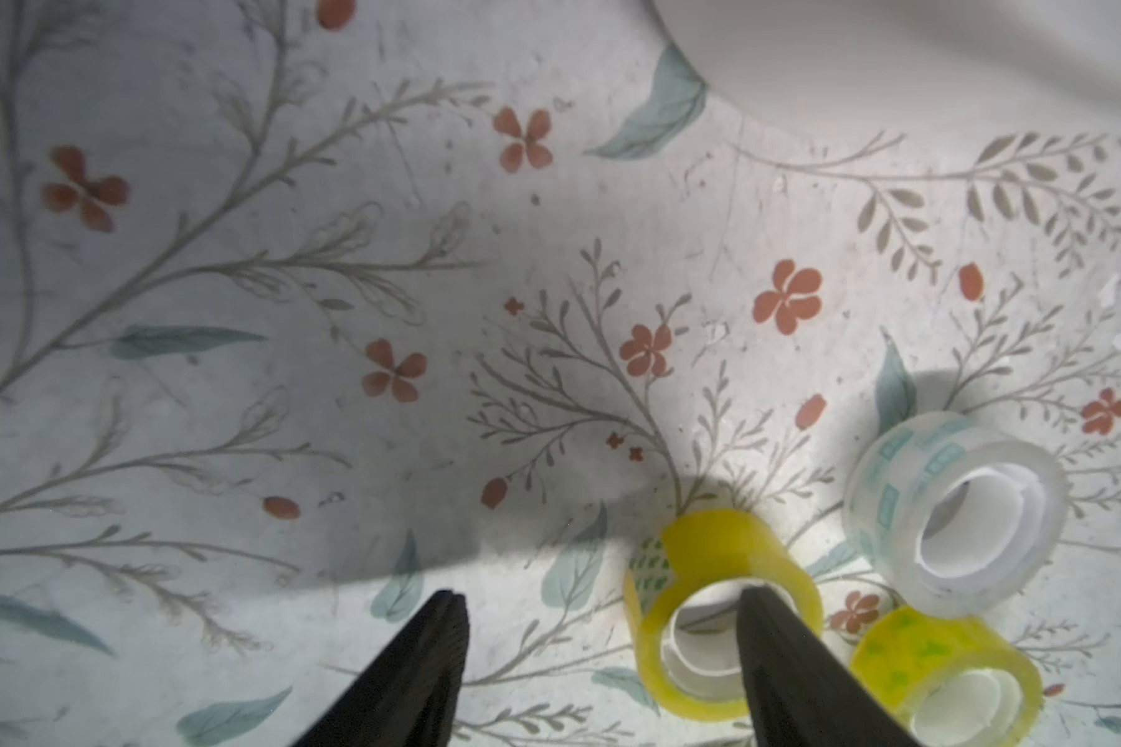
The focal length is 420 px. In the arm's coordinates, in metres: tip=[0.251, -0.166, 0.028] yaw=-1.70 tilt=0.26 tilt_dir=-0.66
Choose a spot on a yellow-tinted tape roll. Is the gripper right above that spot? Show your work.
Yellow-tinted tape roll: pixel (716, 546)
Spot straight below the gripper: (588, 555)
Error right in the picture ≈ 0.030 m
Error up in the picture ≈ 0.009 m
Picture right, in the arm's axes = (cos(yaw), sin(yaw)) = (cos(-1.70), sin(-1.70)) = (-0.129, -0.992)
Picture up, in the arm's axes = (-sin(yaw), cos(yaw)) = (0.992, -0.129)
Move = error right × picture right + error up × picture up = 0.030 × (-0.129, -0.992) + 0.009 × (0.992, -0.129) = (0.005, -0.031) m
Goal = tip + move = (0.251, -0.166) + (0.005, -0.031) = (0.256, -0.197) m
Distance to move = √(0.005² + (-0.031)²) = 0.031 m
Lined up (within 0.02 m)? 0.031 ≥ 0.02, so no
